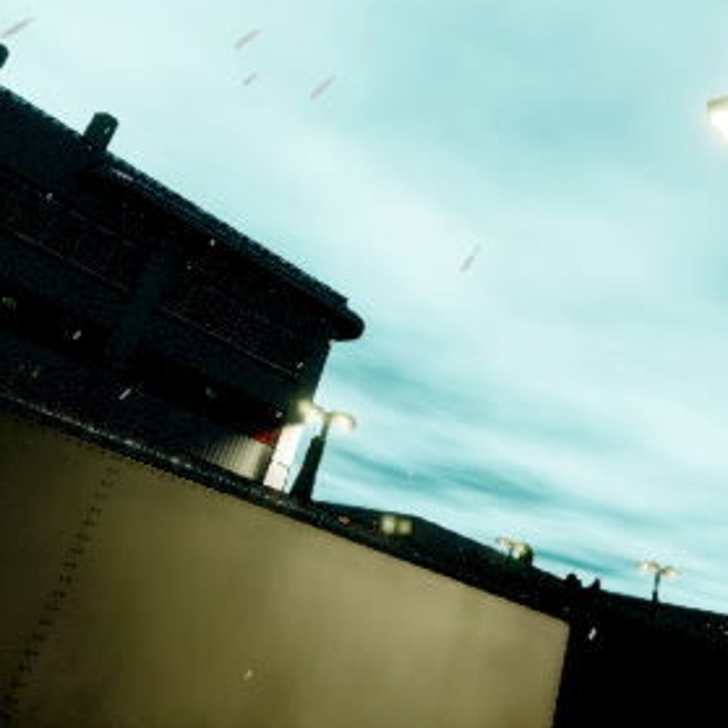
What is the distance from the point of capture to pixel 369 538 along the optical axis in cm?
1043

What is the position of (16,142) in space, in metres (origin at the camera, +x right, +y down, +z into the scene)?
(-11.46, -7.61, 28.42)

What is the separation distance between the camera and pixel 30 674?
26.3ft

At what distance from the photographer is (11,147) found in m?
28.3

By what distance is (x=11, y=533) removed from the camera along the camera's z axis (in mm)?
7881

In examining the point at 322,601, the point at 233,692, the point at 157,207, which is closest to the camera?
the point at 233,692

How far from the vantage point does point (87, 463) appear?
8273 millimetres

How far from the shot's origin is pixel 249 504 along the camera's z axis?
9.38 meters

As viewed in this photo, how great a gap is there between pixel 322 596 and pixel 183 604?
1.70 metres

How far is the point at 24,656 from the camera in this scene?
315 inches

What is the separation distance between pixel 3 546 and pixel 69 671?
1289 mm

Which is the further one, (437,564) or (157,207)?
(157,207)

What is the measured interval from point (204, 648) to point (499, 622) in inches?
176

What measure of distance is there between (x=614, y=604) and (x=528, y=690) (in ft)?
225

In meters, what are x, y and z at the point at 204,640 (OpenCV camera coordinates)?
(-1.49, 2.60, 9.08)

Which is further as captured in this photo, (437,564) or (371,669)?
(437,564)

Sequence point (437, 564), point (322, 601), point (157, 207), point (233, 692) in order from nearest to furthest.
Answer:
1. point (233, 692)
2. point (322, 601)
3. point (437, 564)
4. point (157, 207)

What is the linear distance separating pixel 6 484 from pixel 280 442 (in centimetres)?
2729

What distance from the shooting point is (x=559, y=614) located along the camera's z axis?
41.9 ft

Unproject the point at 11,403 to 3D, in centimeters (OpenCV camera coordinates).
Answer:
(-300, 25, 782)

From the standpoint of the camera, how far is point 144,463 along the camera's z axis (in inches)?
339

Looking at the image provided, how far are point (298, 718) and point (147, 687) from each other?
1.88 m

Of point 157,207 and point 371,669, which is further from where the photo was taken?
point 157,207
